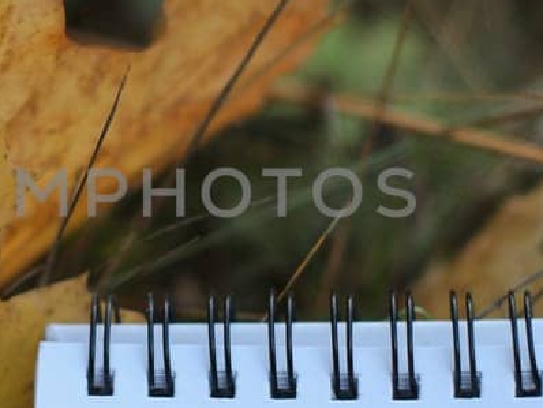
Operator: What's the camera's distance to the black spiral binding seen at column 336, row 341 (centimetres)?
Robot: 30.4
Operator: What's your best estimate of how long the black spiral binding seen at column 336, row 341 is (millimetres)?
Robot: 63
